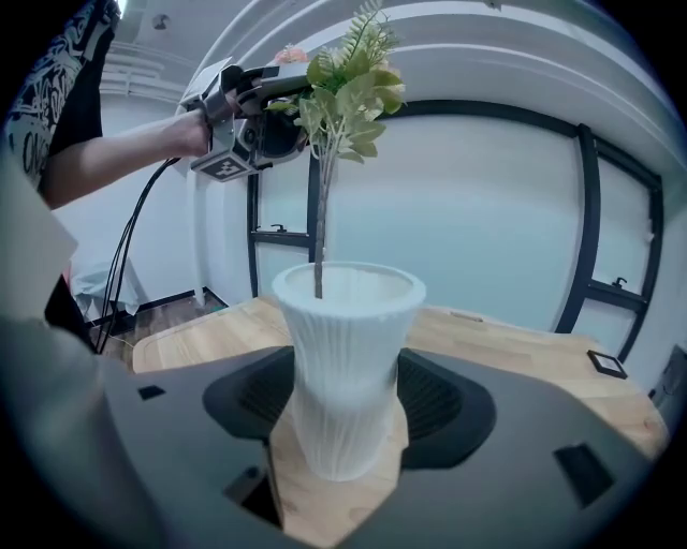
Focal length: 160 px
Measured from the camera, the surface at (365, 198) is 98 centimeters away.
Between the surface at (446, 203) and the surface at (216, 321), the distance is 112 centimeters.
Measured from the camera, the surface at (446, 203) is 76 centimeters away.
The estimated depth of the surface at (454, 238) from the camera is 77 centimeters.
